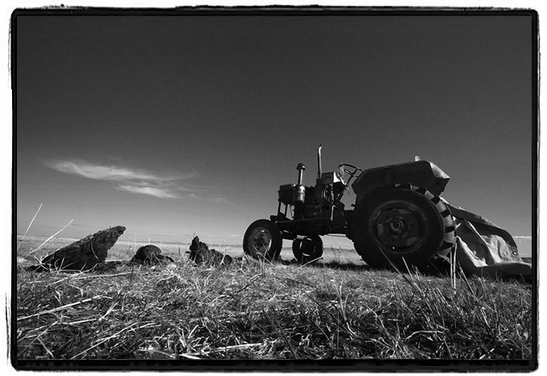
Does the gap between the lens and the point at (x=408, y=202) exceed 2 m? True or false?
Answer:
true
What's the depth to the vintage tractor at (x=373, y=218)? Roughly is fine.
Answer:
around 4.0 m
Please compute the straight-line distance between the rock at (x=82, y=252) and the vintage tractor at (x=373, y=218). Roughly is fine.
Answer:
around 3.0 m
Compute the depth difference, the point at (x=384, y=175) minus the rock at (x=82, y=252). Roughly is fine.
Answer:
around 1.7 m
